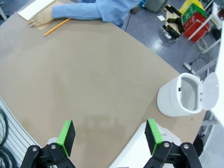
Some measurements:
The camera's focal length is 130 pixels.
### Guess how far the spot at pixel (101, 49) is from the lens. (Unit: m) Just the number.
0.512

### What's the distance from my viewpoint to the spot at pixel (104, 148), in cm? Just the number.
40.9

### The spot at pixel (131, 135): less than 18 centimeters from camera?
No.

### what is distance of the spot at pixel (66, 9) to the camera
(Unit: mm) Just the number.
478

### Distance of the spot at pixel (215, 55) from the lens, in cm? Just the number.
191.4

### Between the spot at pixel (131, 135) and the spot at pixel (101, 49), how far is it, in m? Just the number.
0.360

